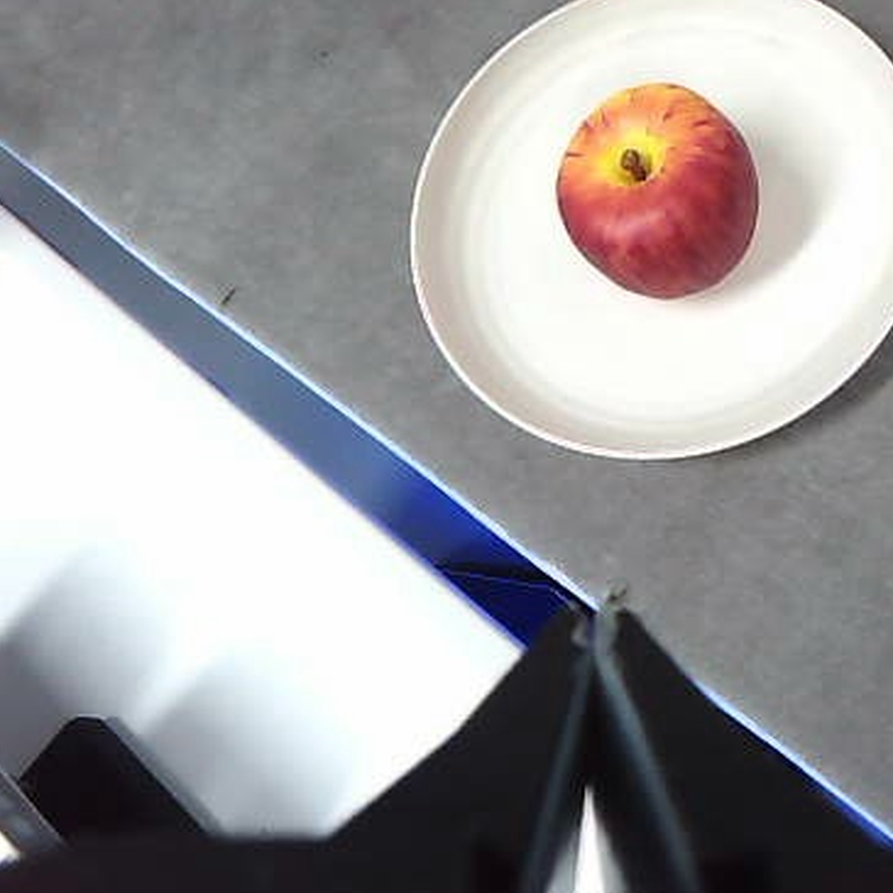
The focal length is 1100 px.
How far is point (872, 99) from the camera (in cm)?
41.7
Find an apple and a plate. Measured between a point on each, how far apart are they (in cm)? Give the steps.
Apple: at (654, 187), depth: about 37.0 cm
Plate: at (605, 370), depth: about 41.8 cm
Gap in the image plane: about 6.2 cm
Depth gap = 41.8 - 37.0 = 4.8 cm
Straight-line distance = sqrt(gap in the image plane^2 + depth gap^2) = sqrt(6.2^2 + 4.8^2) = 7.8 cm
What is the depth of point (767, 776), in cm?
9.1
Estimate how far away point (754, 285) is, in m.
0.416
